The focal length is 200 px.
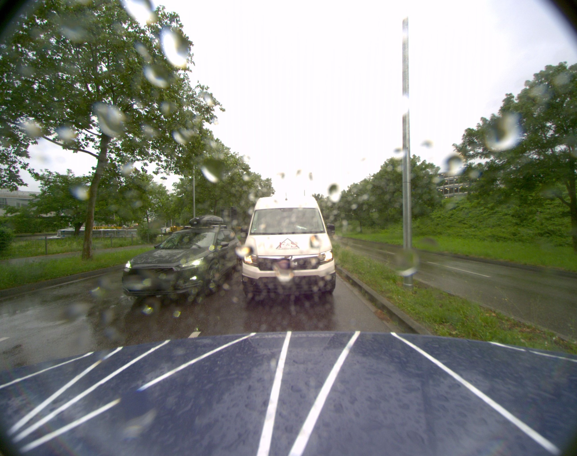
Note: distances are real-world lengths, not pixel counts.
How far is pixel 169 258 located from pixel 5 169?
9.76 meters

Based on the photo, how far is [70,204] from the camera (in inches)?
864

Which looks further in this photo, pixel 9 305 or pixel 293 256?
pixel 9 305

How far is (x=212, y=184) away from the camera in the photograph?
2712cm

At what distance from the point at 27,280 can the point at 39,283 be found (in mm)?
368

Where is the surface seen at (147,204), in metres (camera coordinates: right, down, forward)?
(-9.84, -1.78, 14.04)

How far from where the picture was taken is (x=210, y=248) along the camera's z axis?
6247 millimetres

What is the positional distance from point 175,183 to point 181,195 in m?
1.79

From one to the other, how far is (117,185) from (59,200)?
16.3m

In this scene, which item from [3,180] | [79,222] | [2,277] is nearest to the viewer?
[2,277]

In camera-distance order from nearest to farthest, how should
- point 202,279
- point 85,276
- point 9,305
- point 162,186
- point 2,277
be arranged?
point 202,279, point 9,305, point 2,277, point 85,276, point 162,186

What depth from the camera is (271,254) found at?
3.95 m

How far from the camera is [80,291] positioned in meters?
5.97

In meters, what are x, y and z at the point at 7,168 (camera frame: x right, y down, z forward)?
(-12.14, -2.64, 8.73)

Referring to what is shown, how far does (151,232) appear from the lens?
2505 cm

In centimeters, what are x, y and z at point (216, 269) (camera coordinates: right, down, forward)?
(-186, 99, 517)

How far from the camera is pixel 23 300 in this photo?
5.62 meters

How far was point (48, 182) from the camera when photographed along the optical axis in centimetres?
2297

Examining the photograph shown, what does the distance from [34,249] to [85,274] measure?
13.1m

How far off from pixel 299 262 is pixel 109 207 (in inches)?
627

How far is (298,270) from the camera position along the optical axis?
12.6ft

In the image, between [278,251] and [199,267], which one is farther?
[199,267]

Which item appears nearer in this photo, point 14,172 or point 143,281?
point 143,281
